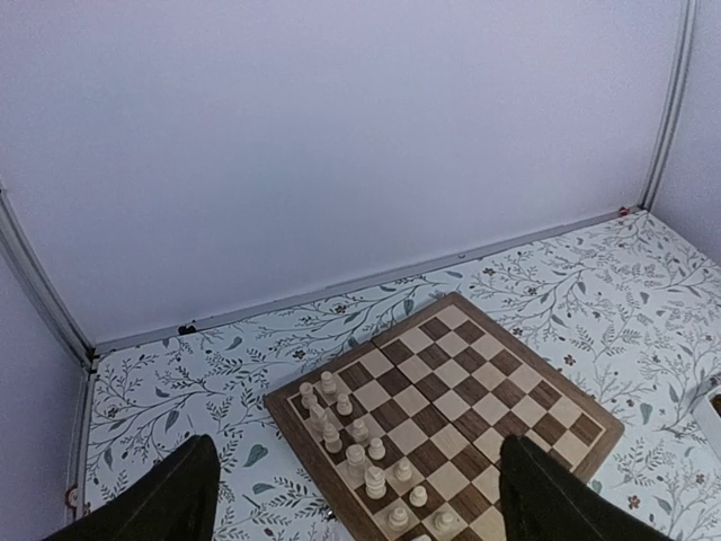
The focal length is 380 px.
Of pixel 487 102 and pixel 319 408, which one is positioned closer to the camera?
pixel 319 408

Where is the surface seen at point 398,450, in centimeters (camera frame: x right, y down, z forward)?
(4.0, 17.8, 34.0)

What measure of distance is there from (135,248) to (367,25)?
0.402 meters

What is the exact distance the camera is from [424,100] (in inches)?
18.27

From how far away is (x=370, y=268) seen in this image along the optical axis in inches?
23.46

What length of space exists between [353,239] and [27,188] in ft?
1.496

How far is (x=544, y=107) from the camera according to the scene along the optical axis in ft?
1.716

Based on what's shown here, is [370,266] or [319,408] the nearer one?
[319,408]

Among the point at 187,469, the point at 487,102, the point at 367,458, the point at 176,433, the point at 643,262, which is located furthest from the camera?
the point at 643,262

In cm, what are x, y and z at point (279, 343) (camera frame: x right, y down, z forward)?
(-10.0, 10.2, 48.7)

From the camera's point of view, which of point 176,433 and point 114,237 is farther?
point 114,237

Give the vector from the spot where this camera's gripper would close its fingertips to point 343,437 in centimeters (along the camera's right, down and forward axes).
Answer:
(-1.4, 11.9, 26.0)

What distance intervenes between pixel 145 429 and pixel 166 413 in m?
0.034

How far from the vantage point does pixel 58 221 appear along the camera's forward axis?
38.7cm

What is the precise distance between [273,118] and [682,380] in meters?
0.631

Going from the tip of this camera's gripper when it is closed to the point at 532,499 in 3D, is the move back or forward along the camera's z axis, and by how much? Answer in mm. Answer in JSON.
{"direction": "back", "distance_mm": 21}

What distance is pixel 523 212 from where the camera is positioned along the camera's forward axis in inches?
25.08

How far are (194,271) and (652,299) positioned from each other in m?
0.707

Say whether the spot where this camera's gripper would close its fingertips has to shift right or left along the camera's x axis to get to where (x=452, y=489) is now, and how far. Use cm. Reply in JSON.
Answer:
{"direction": "right", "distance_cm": 8.6}

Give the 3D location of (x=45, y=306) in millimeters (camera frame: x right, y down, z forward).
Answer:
(-440, 58, 418)

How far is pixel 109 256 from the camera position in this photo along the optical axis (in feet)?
1.445

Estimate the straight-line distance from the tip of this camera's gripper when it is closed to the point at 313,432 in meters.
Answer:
0.295

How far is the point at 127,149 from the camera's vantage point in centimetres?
37.7

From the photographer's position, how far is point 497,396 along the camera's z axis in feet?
1.238

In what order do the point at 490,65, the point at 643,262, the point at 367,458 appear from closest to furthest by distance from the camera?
the point at 367,458 < the point at 490,65 < the point at 643,262

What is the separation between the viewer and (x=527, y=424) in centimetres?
34.6

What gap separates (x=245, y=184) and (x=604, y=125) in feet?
2.075
